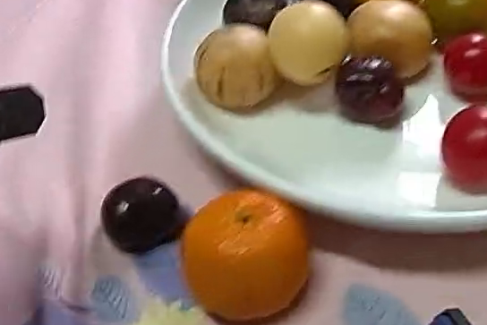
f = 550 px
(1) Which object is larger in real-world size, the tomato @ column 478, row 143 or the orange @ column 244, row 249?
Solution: the orange
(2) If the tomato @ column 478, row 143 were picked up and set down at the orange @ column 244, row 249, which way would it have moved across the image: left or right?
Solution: left
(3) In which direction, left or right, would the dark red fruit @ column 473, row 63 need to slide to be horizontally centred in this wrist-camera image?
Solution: left
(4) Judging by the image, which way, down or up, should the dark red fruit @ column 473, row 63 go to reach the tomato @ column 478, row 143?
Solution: down
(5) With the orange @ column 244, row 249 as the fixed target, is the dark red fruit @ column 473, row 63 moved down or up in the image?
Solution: down
